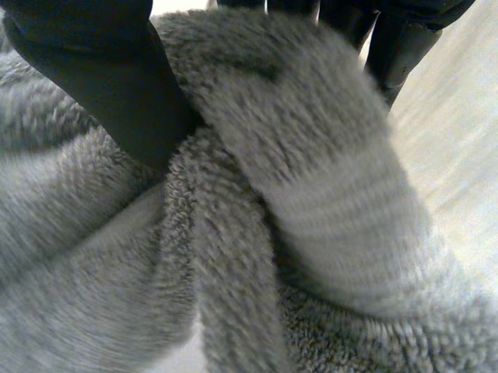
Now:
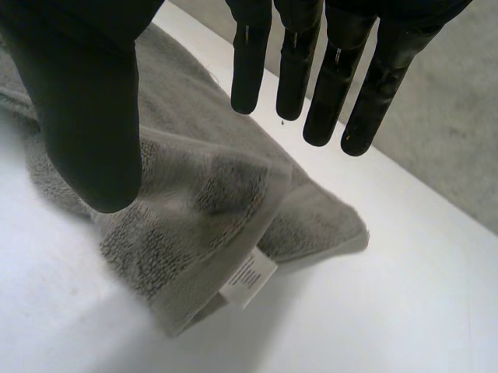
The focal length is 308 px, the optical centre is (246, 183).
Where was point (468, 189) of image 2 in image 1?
out of view
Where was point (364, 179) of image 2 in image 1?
out of view
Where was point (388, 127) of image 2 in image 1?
out of view
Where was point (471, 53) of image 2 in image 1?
out of view
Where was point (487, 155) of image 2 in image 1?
out of view
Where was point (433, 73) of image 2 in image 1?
out of view
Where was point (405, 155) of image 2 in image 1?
out of view
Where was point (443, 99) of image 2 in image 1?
out of view
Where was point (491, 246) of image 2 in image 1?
out of view
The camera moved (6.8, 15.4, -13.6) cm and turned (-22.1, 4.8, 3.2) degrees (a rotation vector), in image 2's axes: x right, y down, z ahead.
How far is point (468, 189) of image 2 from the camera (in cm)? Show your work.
Match in image 1: out of view, so can't triangulate
Depth by eye ≈ 57.3 cm
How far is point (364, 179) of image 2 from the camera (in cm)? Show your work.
Match in image 1: out of view, so can't triangulate
Depth by eye ≈ 53.7 cm
